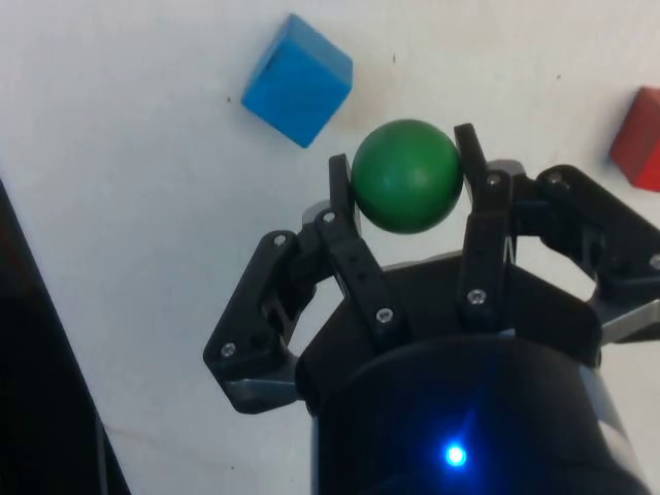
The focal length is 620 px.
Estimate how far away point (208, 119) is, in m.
0.438
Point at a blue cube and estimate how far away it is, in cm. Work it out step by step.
Position in the image: (301, 79)
Edges: (270, 123), (328, 41)
Apparent span = sqrt((328 - 270)^2 + (123 - 41)^2) = 100 px
Real span: about 6.4 cm
Depth = focal length * real span / apparent span = 620 * 6.4 / 100 = 39.7 cm
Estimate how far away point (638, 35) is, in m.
0.394
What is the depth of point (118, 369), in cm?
58.7
